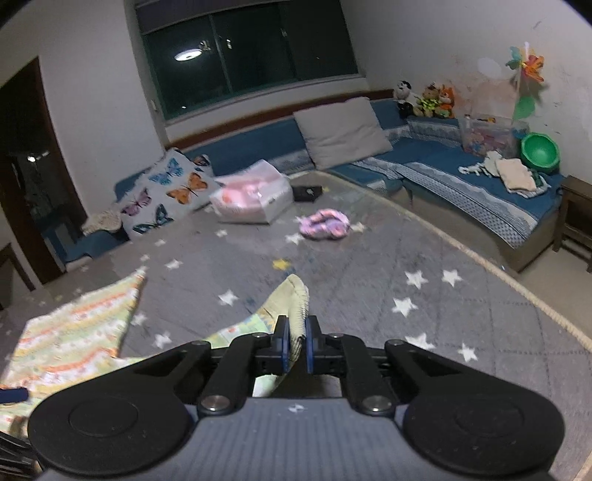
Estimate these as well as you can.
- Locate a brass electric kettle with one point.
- Brass electric kettle not found.
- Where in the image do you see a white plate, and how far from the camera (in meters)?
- Not found.
